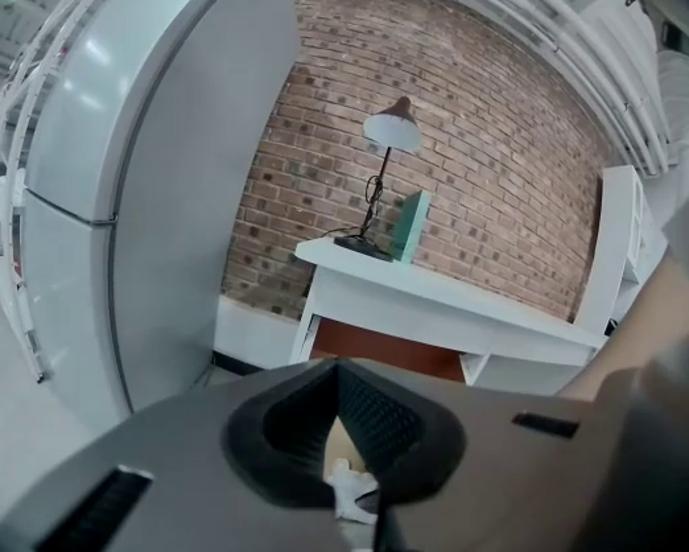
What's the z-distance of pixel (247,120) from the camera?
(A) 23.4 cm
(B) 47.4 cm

B

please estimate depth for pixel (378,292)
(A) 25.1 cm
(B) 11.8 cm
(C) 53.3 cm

A

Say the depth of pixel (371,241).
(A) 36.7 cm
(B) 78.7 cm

B

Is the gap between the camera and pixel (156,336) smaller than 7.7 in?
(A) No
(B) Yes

A

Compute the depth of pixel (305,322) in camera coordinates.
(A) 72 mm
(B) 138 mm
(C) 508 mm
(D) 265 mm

D

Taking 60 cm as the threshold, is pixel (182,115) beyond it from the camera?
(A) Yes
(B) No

B

